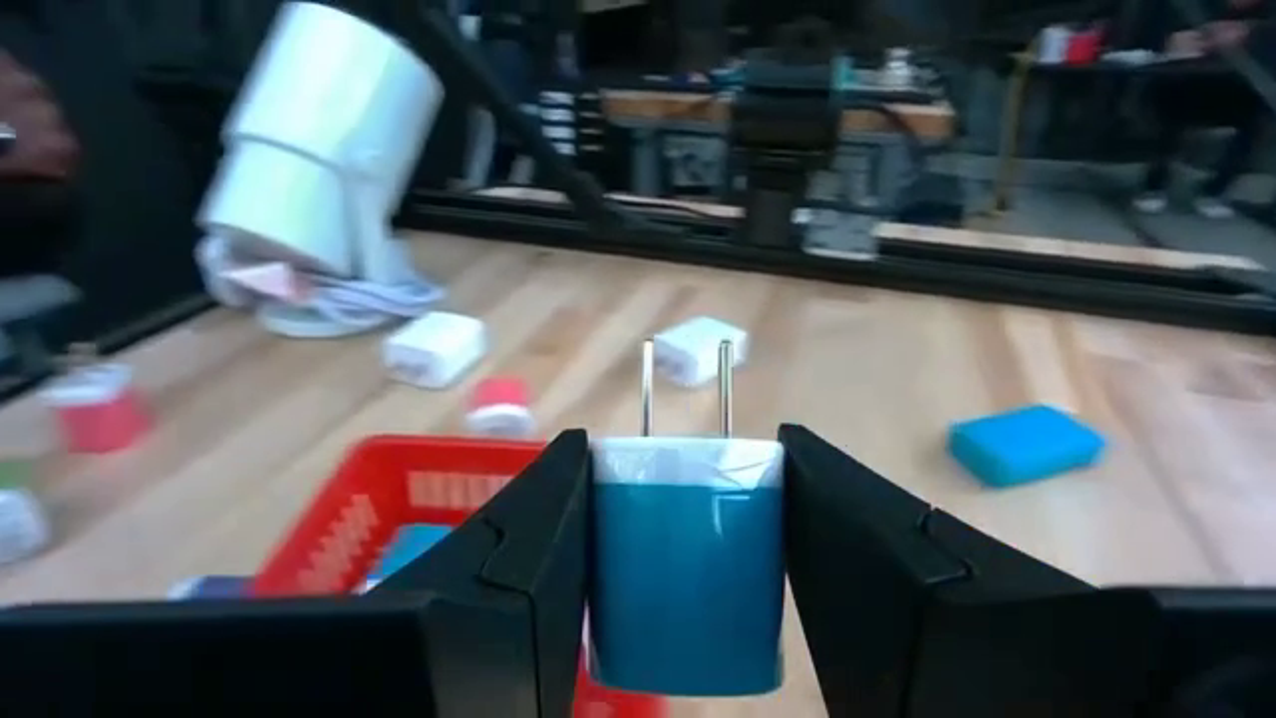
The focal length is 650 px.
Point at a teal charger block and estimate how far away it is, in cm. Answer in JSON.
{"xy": [1017, 447], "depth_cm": 30.0}
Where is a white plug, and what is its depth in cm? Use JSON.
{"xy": [435, 348], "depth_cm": 36.7}
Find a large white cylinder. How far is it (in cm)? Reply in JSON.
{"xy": [325, 130], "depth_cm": 39.0}
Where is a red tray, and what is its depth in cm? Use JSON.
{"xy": [409, 479], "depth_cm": 23.6}
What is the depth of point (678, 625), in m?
0.089
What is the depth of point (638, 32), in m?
0.246
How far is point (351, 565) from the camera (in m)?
0.213
